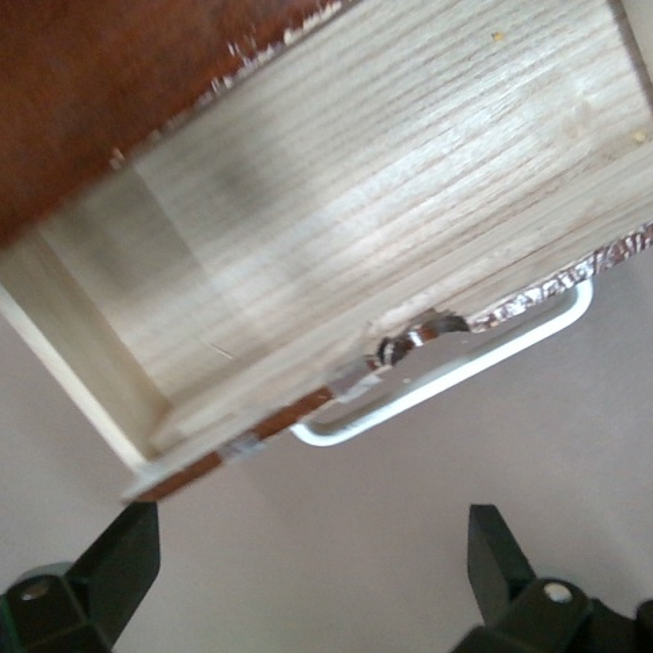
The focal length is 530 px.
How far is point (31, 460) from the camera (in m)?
0.47
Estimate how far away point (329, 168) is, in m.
0.27
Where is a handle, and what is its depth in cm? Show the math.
Position in the image: (329, 434)
Opposite edges: (303, 440), (591, 298)
Size in the image = √((591 - 303)² + (440 - 298)²) = 321 px
Physical size ≈ 16.1 cm
Distance = focal length × physical size / size in the image = 530 × 16.1 / 321 = 26.6 cm
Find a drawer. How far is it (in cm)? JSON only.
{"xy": [461, 157], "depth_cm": 26.2}
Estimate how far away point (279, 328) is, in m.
0.29
